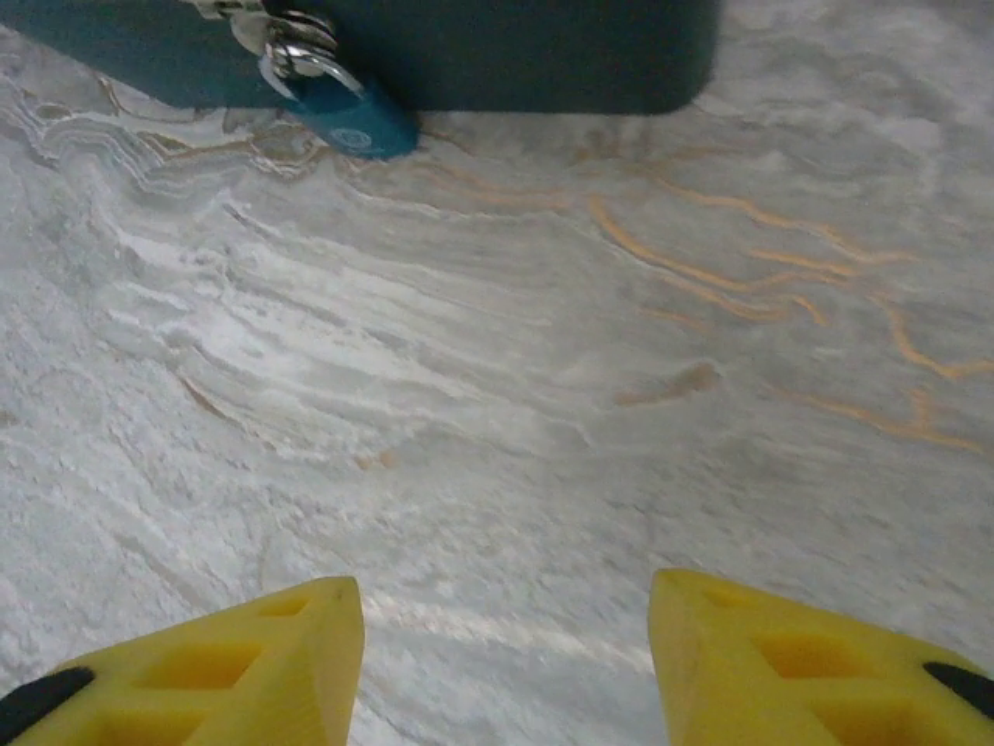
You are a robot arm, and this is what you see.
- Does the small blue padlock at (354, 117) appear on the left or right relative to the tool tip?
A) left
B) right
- A
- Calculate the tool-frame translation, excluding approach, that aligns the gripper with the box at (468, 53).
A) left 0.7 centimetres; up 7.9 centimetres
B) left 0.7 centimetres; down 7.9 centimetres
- A
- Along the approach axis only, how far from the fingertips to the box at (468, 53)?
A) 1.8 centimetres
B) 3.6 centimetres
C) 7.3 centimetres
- C
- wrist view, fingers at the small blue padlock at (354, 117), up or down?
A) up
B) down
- A
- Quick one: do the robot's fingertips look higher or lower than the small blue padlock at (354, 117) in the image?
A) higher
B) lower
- B
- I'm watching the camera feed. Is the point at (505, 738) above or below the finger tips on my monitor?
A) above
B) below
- B
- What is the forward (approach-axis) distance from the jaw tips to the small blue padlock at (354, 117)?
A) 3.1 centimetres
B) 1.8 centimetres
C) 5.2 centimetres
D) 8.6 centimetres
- D
